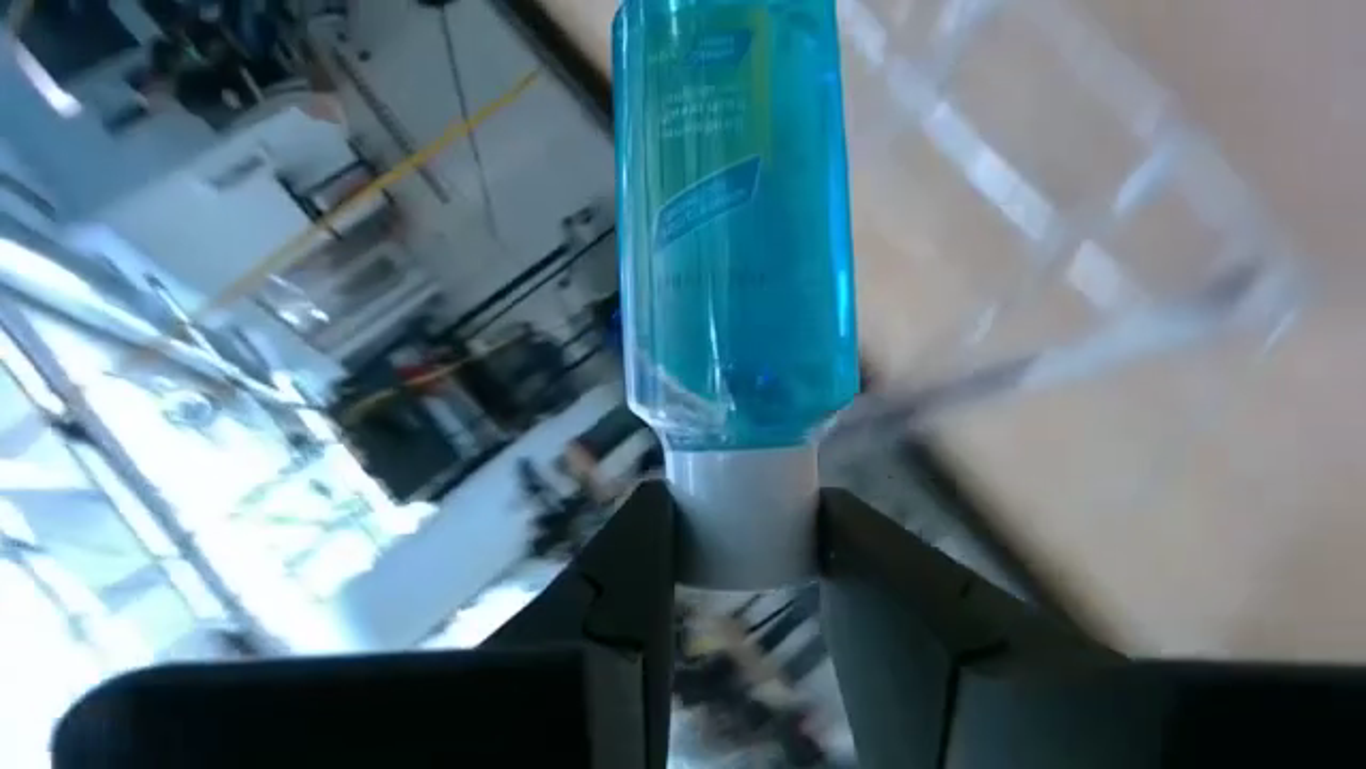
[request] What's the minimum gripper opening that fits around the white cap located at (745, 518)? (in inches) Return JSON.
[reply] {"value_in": 0.7}
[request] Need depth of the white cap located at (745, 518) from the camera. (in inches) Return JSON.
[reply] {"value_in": 3.5}
